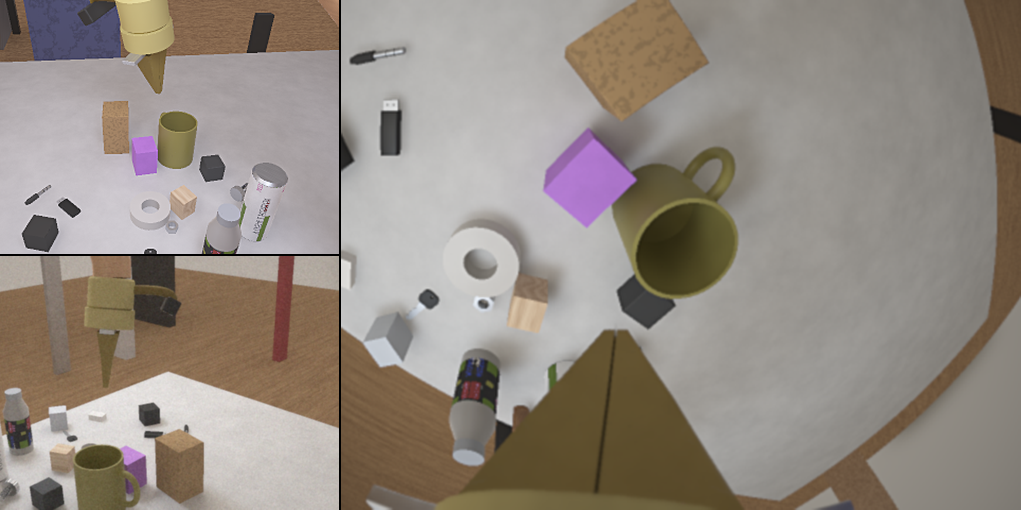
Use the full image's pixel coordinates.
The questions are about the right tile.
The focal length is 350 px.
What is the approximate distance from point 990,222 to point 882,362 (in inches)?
15.71

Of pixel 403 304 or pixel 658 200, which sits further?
pixel 403 304

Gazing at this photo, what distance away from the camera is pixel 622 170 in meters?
0.24

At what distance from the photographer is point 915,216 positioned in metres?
0.46

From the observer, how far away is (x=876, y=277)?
1.613 feet

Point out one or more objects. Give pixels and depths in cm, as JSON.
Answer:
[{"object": "block", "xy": [586, 179], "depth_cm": 23.5}, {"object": "box", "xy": [634, 56], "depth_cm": 17.1}, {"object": "nut", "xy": [482, 304], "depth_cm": 30.9}, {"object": "plug", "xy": [390, 128], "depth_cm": 20.4}, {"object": "mug", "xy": [682, 232], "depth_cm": 33.6}]

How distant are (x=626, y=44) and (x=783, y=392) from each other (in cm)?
55.8

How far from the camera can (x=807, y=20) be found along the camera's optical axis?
0.914 feet

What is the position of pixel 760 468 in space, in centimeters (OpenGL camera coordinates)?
(19.8, -49.5, -71.5)

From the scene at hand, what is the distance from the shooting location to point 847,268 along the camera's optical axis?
456 mm

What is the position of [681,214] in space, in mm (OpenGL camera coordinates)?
(1, 38, -333)

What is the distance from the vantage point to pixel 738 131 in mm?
314

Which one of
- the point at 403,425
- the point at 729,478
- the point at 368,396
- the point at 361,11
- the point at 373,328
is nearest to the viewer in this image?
the point at 361,11

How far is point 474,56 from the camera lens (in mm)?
212

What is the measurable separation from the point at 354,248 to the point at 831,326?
62.2 cm

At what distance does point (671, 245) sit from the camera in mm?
329

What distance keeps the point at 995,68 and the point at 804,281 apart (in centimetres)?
203.6

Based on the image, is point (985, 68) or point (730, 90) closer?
point (730, 90)
